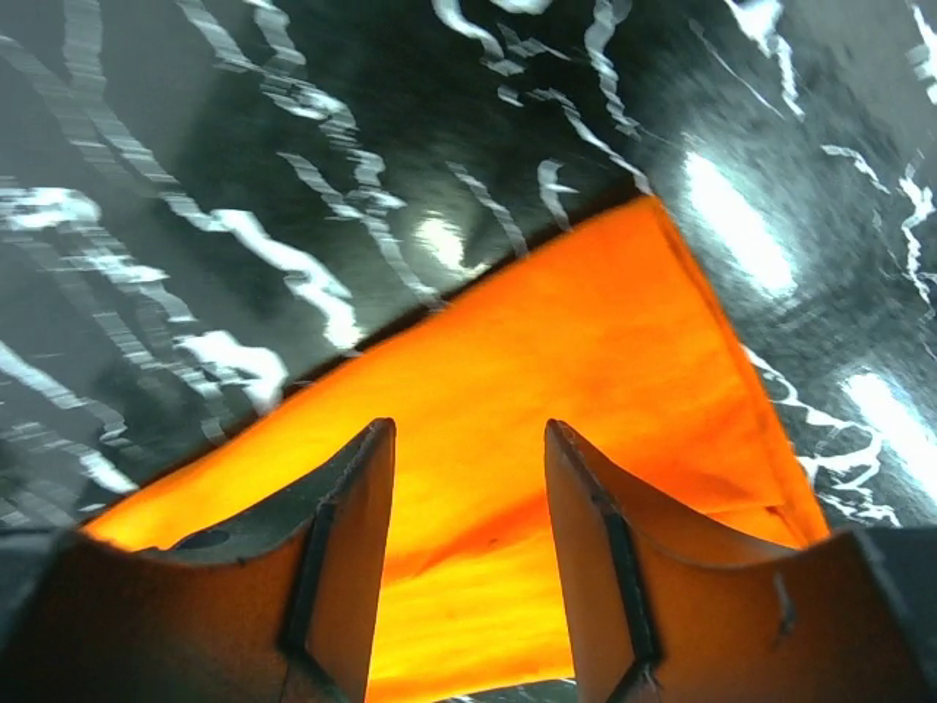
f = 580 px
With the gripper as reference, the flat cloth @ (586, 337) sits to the right.
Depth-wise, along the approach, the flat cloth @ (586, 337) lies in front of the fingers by 1.6 inches.
